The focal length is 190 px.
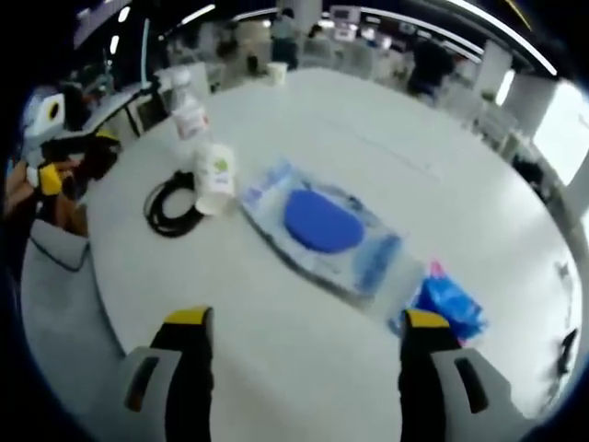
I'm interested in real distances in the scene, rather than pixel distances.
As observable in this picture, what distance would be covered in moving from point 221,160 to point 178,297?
0.19 m

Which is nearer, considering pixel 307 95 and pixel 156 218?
pixel 156 218

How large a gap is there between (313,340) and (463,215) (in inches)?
13.59

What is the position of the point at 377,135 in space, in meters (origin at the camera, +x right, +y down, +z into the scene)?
(0.172, -0.207, 0.399)

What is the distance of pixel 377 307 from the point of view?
7.84 inches

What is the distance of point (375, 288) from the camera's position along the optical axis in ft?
0.60

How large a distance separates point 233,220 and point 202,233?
4.8 centimetres

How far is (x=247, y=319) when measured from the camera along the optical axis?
0.611ft

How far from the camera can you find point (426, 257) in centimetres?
23.5

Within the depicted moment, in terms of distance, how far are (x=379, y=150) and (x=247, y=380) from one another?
17.29 inches

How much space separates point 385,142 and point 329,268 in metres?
0.33

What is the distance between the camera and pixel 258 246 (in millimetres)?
236

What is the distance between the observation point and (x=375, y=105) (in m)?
0.52

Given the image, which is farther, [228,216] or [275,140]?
[275,140]

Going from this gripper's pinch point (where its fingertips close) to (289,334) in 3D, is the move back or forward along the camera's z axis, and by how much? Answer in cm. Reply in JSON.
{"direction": "forward", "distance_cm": 5.3}

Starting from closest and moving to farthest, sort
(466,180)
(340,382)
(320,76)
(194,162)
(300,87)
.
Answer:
(340,382) < (194,162) < (466,180) < (300,87) < (320,76)

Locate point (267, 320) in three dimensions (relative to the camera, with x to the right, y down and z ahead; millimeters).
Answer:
(-38, 102, 188)

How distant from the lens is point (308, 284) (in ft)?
0.70

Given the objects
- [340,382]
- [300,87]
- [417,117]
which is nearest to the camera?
[340,382]

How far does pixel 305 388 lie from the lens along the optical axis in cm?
14.8

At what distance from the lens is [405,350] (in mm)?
73

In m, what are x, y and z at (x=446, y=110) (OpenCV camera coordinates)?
(1.355, -1.087, 1.240)

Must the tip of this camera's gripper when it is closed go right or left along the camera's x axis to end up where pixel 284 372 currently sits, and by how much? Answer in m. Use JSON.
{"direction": "left", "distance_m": 0.030}

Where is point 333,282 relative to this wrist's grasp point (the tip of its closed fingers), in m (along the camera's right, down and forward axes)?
(0.020, 0.005, 0.070)

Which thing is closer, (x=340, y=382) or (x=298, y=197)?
(x=340, y=382)

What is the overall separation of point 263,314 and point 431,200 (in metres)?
0.32

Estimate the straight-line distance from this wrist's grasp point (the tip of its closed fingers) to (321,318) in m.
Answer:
0.08
